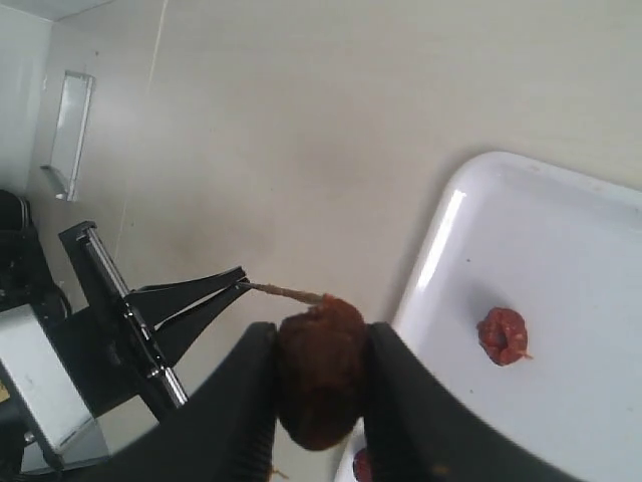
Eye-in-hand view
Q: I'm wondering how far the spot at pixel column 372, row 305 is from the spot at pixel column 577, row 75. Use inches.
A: 7.2 inches.
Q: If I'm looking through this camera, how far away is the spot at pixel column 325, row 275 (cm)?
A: 38.6 centimeters.
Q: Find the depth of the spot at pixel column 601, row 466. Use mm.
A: 212 millimeters.
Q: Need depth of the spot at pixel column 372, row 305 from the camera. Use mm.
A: 340 millimeters.
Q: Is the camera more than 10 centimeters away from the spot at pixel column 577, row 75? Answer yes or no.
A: Yes.
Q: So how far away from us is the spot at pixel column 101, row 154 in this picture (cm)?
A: 103.6 centimeters.
